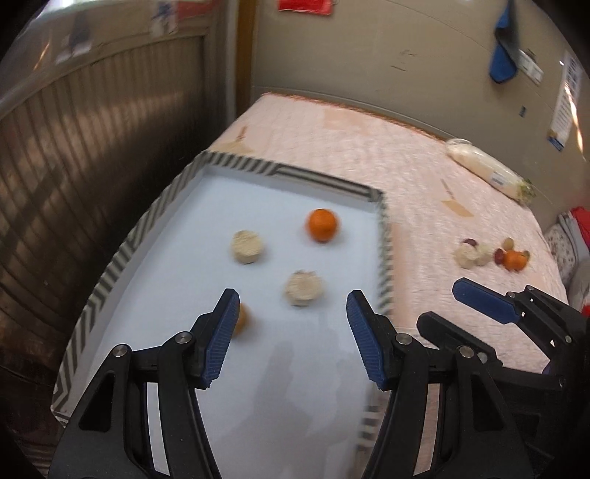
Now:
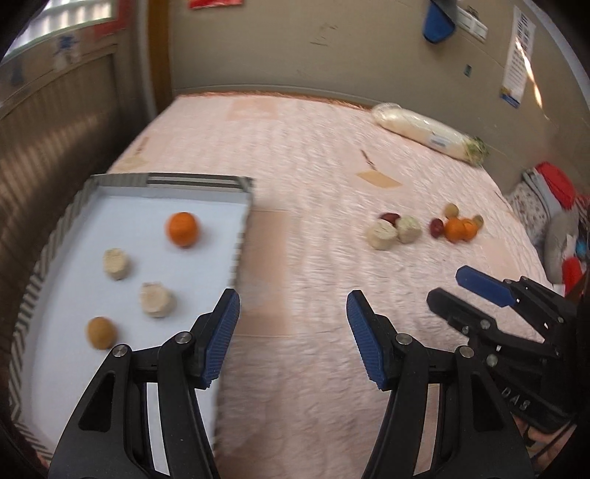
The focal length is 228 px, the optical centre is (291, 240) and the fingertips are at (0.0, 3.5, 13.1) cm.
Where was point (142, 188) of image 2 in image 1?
[264, 176]
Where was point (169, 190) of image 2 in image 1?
[295, 185]
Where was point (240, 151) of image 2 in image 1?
[347, 161]
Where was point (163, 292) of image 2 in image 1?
[316, 282]
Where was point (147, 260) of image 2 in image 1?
[279, 248]
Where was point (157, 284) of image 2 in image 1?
[310, 273]
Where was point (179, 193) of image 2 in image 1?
[305, 190]
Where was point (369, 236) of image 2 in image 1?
[459, 255]
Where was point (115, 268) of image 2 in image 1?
[248, 251]
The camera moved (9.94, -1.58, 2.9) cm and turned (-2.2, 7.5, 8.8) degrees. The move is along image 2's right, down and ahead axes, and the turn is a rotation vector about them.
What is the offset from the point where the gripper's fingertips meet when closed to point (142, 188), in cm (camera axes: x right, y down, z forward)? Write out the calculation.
Match in image 1: (264, 176)
Lens distortion: too large to triangulate
Estimated depth ≈ 22.1 cm
Right of the camera ≈ -17.6 cm
Down from the camera ≈ -6.2 cm
From the fingertips = (right, down, depth) - fingertips = (-17.6, -6.2, 22.1) - (0.0, 3.5, 13.1) = (-17.6, -9.7, 9.0) cm
Would closing now pinch that exact spot? no
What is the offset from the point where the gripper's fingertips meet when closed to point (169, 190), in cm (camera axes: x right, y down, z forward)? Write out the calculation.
Match in image 1: (295, 185)
Lens distortion: too large to triangulate
Estimated depth ≈ 22.6 cm
Right of the camera ≈ -13.9 cm
Down from the camera ≈ -5.7 cm
From the fingertips = (right, down, depth) - fingertips = (-13.9, -5.7, 22.6) - (0.0, 3.5, 13.1) = (-13.9, -9.2, 9.5) cm
Would closing now pinch that exact spot? no
